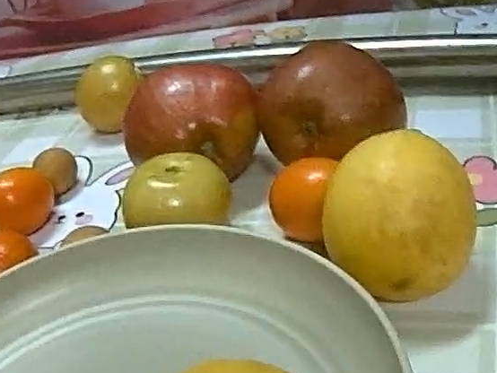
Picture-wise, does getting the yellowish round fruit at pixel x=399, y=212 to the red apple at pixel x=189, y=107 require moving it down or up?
Up

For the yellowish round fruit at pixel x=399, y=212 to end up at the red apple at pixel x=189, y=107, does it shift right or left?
Left

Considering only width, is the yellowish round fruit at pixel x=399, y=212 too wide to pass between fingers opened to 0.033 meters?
Yes

